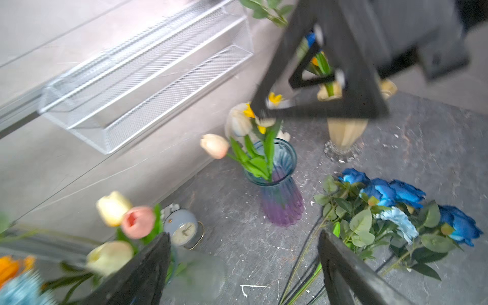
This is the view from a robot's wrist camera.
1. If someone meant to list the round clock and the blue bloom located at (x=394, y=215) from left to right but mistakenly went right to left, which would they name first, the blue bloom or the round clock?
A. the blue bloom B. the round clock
A.
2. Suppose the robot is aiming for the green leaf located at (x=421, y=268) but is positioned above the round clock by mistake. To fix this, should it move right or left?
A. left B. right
B.
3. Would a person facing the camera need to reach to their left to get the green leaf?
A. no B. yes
B.
